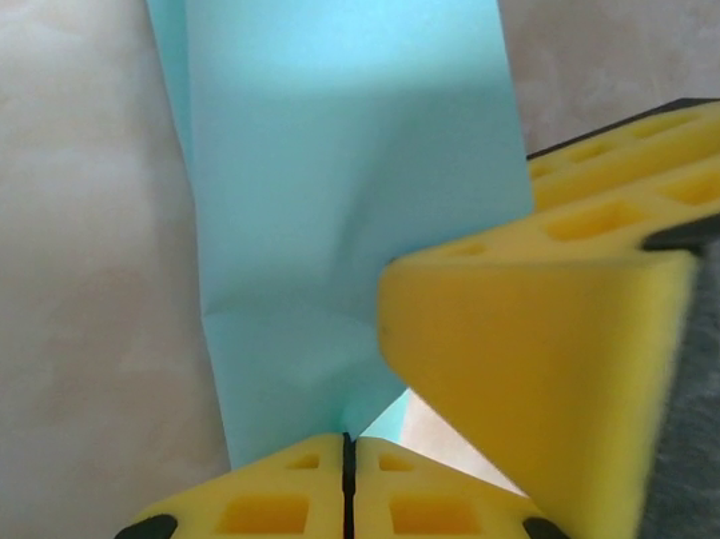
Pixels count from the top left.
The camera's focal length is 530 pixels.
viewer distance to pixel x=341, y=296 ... 8.1 centimeters
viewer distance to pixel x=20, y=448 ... 7.8 centimeters
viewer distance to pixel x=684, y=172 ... 6.5 centimeters
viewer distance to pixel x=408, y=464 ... 7.9 centimeters
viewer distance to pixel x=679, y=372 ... 4.8 centimeters
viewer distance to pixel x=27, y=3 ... 7.4 centimeters
